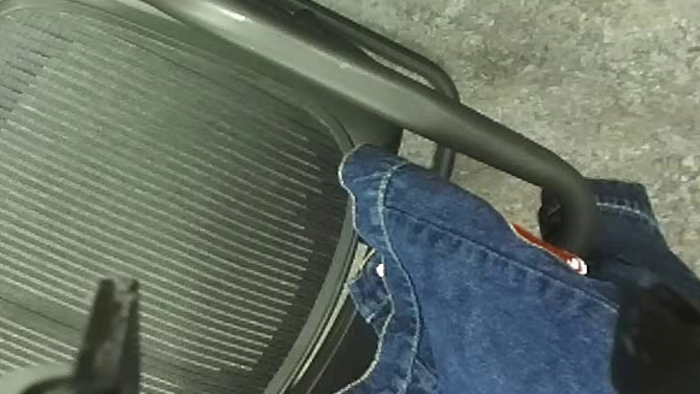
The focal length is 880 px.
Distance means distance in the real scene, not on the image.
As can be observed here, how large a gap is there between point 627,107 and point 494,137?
763 mm

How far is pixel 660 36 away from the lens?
1301mm

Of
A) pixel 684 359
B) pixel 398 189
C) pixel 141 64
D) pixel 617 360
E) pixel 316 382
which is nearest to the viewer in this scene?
pixel 684 359

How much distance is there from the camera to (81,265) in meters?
0.891

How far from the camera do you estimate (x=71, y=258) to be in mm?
886

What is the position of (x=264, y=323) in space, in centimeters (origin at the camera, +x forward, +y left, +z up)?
(94.1, 9.2, -13.5)

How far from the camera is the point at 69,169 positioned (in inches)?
33.80

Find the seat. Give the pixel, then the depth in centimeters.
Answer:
(131, 206), 88.0 centimeters

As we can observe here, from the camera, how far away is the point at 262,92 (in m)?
0.856

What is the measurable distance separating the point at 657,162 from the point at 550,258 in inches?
35.55

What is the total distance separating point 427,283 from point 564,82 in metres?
0.814

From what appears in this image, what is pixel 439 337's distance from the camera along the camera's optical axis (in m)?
0.557

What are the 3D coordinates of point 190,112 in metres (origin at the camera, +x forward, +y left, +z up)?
(0.855, 0.156, 0.083)

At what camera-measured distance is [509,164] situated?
625 millimetres

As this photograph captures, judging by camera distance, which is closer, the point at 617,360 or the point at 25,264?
the point at 617,360

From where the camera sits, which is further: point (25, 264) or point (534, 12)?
point (534, 12)

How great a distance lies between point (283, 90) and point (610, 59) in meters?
0.616

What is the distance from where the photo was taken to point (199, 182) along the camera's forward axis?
0.881 meters
